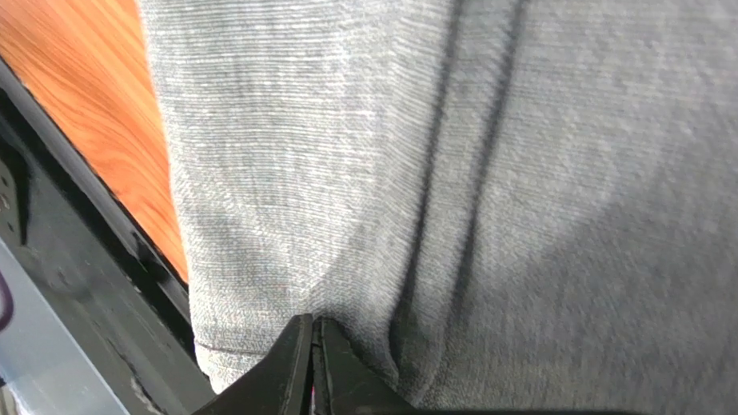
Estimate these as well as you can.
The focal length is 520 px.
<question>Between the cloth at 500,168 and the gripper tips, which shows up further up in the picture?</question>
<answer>The cloth at 500,168.</answer>
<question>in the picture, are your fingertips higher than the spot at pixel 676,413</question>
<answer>Yes.</answer>
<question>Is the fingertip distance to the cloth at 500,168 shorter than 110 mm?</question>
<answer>Yes.</answer>
